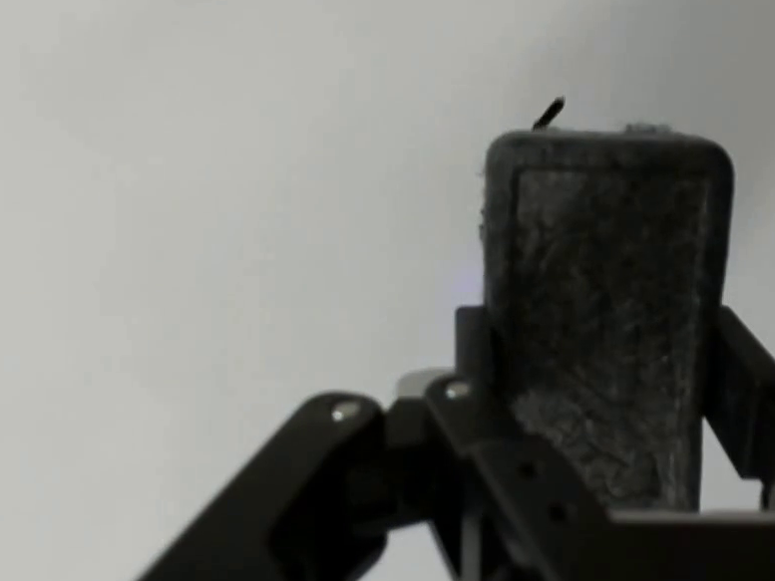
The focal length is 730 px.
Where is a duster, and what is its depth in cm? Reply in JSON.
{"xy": [610, 238], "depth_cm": 14.9}
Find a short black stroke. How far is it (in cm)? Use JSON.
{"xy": [550, 113], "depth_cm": 32.0}
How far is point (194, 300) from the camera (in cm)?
30.1
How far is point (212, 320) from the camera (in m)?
0.301
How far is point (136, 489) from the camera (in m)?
0.288
